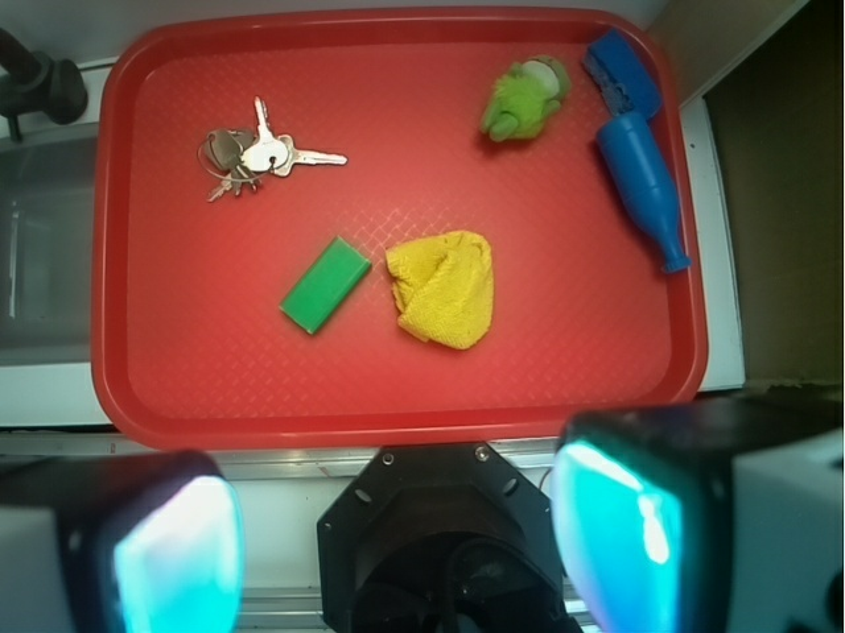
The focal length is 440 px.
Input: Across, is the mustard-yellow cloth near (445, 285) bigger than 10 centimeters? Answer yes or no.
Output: No.
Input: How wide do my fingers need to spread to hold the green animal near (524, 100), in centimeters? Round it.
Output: It measures about 4 centimeters.
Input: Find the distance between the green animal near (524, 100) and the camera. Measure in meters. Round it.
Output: Approximately 0.28 meters.
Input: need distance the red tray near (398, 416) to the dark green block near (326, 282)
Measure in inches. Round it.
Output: approx 4 inches
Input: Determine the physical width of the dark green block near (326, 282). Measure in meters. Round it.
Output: 0.03 meters or so.
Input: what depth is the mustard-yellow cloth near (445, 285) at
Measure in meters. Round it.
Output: 0.27 meters.
